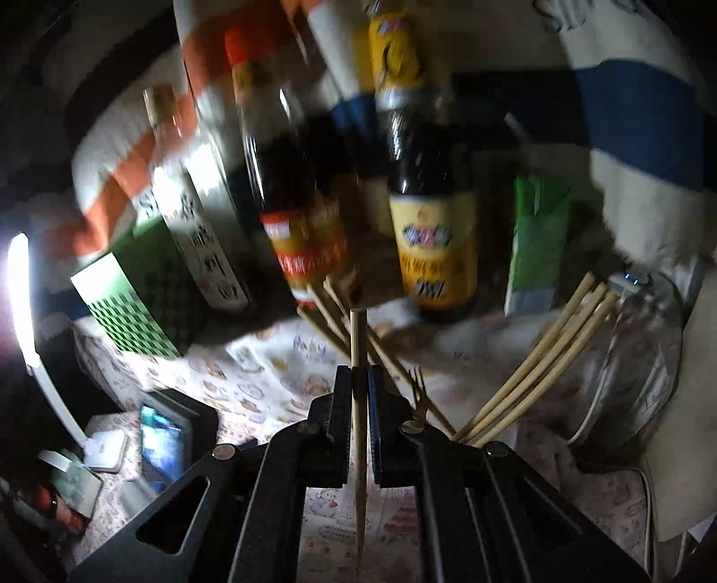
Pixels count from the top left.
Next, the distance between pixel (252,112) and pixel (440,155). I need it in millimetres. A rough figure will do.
128 mm.
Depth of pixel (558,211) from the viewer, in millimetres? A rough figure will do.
135 mm.
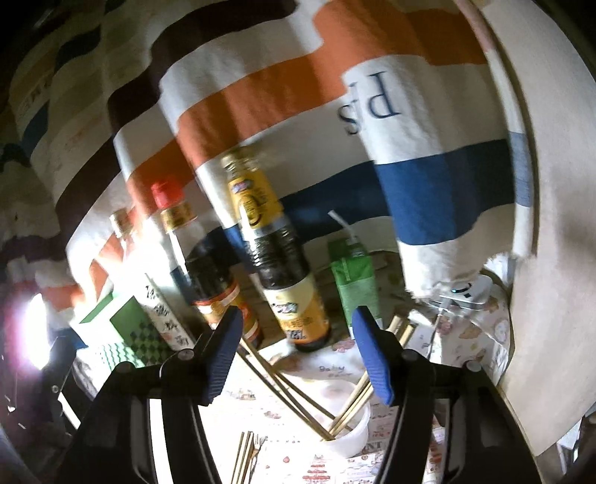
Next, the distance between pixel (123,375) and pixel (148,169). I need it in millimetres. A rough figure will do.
265 mm.
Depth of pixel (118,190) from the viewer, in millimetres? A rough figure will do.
284 mm.
